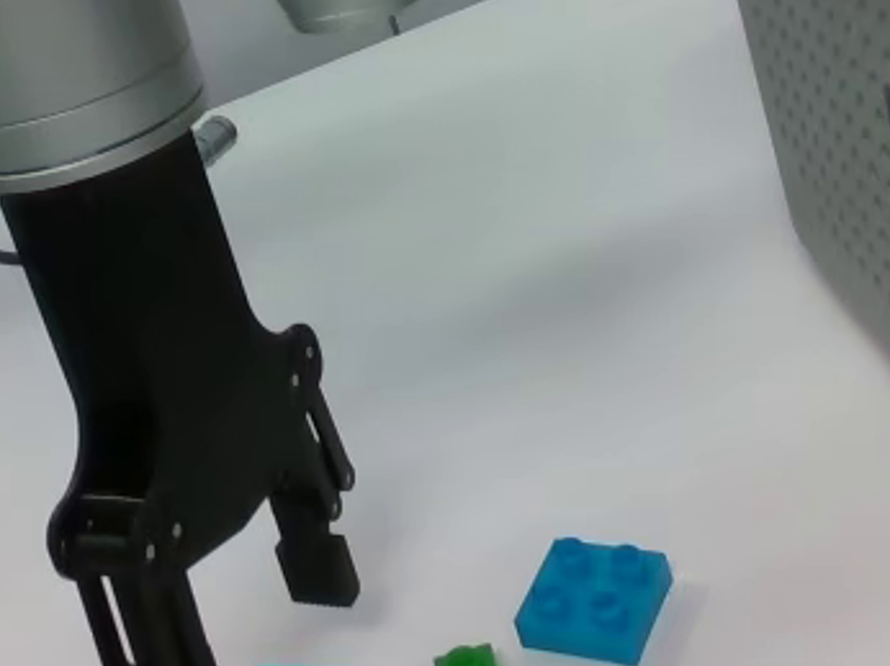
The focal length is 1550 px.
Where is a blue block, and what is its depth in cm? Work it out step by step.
Position in the image: (598, 597)
Opposite edges: (531, 589), (660, 610)
Size in pixels = √((660 − 531)² + (610 − 589)²) = 131 px
Physical size ≈ 3.4 cm
Distance = focal length × physical size / size in pixels = 1550 × 3.4 / 131 = 40.2 cm
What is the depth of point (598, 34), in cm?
72.0
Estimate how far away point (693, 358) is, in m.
0.489
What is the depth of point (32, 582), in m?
0.498
